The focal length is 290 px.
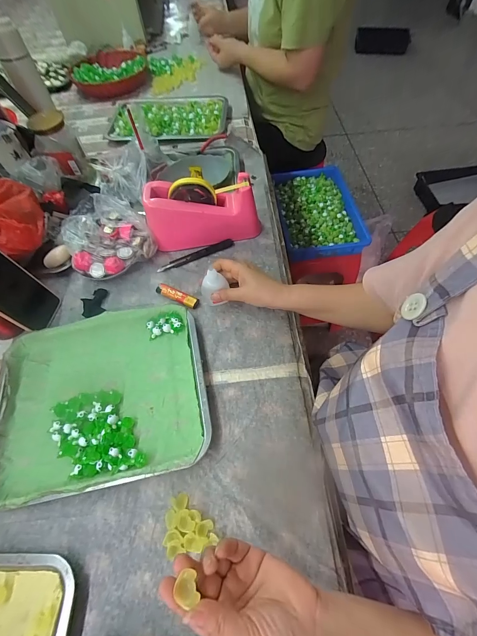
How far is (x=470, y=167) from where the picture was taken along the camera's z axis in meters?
1.562

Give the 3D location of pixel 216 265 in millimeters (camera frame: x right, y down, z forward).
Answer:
(-36, -82, 451)

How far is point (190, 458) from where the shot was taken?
0.355 m

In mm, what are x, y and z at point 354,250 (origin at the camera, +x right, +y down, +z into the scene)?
(330, -193, 831)

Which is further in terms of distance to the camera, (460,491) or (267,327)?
(267,327)

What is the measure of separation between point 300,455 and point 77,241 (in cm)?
49.4

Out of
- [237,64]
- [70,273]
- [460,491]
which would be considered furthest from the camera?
[237,64]

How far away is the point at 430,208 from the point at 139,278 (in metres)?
1.635

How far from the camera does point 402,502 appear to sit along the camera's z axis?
224mm

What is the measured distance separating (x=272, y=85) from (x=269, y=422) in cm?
93.8

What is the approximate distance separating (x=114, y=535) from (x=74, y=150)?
0.701 meters

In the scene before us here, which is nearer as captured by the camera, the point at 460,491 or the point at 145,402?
the point at 460,491

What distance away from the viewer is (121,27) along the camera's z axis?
95.5 centimetres

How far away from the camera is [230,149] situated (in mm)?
657

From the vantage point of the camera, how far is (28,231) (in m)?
0.483

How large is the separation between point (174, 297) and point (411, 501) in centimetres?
40.1

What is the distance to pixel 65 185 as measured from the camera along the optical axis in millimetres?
598

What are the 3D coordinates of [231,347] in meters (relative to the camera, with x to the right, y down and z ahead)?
(-0.011, 0.047, 0.449)

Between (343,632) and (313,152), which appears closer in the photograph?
(343,632)

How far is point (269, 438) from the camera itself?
0.383 metres

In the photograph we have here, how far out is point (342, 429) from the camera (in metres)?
0.292

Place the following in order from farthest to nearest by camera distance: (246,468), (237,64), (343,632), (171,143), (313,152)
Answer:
(313,152) > (237,64) > (171,143) > (246,468) > (343,632)

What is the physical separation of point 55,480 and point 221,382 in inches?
9.78
